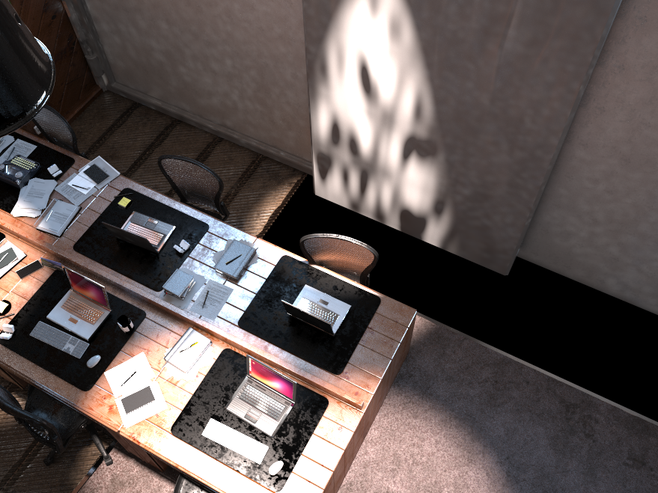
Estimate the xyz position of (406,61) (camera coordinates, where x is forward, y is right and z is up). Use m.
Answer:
(4.36, 0.51, 1.22)

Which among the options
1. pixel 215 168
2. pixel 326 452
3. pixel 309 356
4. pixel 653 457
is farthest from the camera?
pixel 215 168

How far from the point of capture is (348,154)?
5.45m

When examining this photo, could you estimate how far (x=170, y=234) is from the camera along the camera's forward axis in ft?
17.1

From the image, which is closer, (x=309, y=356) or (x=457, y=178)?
(x=309, y=356)

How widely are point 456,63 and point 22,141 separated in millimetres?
3815

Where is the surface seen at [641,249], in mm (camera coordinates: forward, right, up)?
(5102, 2415, -23)

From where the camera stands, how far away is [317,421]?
440 cm

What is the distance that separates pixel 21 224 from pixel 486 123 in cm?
367

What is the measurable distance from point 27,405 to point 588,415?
13.7ft

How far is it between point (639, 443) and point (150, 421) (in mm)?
3596

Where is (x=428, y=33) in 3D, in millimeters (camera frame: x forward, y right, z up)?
(4088, 617, 1321)

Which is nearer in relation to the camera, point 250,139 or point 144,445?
point 144,445

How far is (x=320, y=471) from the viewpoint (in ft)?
13.9

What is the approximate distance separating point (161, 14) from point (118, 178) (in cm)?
151

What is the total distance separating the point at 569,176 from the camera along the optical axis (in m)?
4.89

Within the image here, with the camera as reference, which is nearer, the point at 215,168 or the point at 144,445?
the point at 144,445

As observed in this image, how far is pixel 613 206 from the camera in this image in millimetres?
4903

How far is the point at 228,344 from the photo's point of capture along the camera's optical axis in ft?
15.5

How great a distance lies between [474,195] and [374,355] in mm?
1461

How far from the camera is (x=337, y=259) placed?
5.02 metres

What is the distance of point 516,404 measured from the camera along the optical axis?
5195 mm

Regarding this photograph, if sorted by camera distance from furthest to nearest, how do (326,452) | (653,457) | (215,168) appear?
(215,168)
(653,457)
(326,452)
